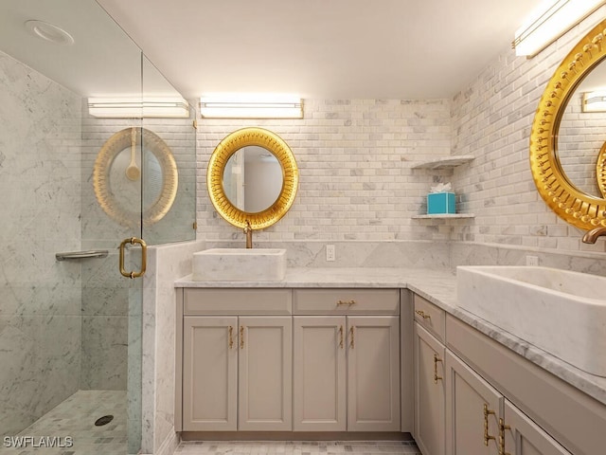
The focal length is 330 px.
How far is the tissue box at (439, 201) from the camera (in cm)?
245.5
